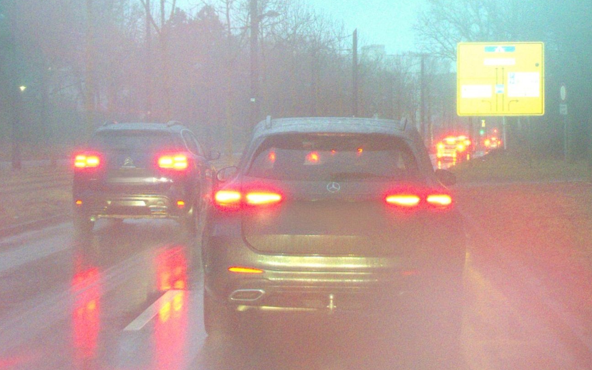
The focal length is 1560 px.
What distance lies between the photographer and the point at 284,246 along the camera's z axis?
10.2 m

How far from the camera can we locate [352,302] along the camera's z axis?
10.1 m

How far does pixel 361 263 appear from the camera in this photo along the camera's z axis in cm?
1012

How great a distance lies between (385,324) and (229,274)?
1.06 meters

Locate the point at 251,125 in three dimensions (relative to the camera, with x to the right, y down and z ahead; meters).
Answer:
(-0.29, -0.39, 10.16)

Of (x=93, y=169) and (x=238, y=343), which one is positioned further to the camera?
(x=93, y=169)

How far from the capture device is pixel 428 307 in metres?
10.1

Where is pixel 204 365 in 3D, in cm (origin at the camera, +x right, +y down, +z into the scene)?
(-59, 115, 1008)

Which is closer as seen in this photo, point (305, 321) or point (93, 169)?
point (305, 321)

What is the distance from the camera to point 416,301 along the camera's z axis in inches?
397

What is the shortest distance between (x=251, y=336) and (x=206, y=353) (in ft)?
1.01

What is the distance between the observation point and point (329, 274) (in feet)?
33.1

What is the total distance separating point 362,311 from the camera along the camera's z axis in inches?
399

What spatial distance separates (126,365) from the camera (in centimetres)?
1009

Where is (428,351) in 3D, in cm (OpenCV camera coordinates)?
(85, 107, 1008)

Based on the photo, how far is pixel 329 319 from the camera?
33.3 ft

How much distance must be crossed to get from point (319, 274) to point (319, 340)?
0.42 m

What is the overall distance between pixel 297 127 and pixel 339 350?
146 centimetres

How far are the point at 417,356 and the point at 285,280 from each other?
0.98m

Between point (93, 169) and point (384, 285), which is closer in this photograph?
point (384, 285)

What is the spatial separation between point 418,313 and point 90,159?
501 inches
